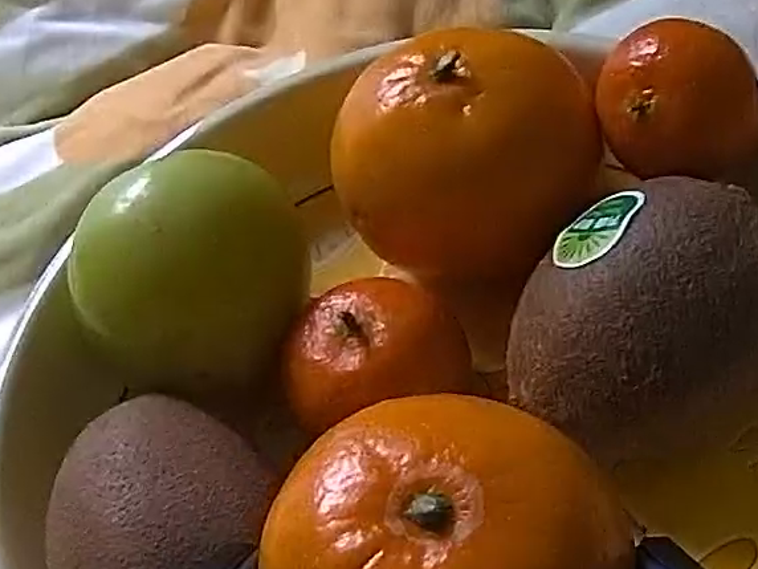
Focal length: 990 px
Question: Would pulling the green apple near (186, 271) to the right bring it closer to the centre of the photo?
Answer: yes

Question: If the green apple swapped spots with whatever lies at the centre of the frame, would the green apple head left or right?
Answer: right

